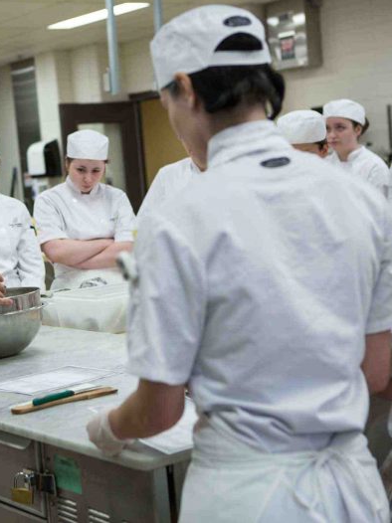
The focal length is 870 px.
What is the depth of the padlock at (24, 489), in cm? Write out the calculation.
Opposite edges: (25, 469), (22, 504)
True size ≈ 7.7 cm
Size in the image = sqrt((25 - 22)^2 + (504 - 469)^2) = 35 px
Distance = focal length * true size / size in the image = 870 * 7.7 / 35 = 191.4 cm
